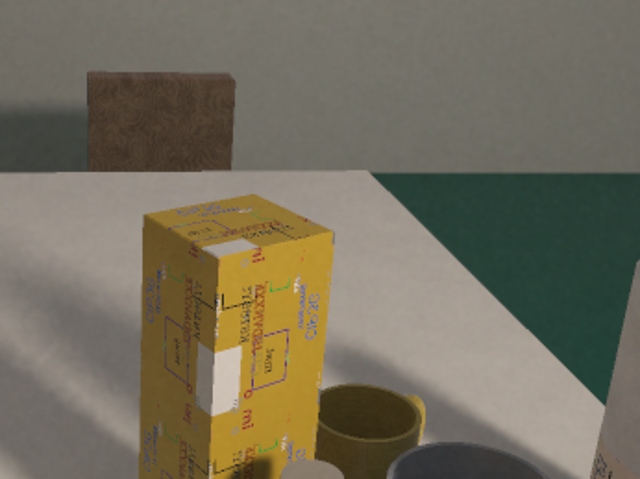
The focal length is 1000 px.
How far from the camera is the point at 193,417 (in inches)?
19.27

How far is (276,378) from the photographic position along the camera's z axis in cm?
49.7

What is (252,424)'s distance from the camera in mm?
496

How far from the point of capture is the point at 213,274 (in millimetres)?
453

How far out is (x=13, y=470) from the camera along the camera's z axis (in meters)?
0.64

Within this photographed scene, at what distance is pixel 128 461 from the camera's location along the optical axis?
666 millimetres

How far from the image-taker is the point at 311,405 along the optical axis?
20.52 inches
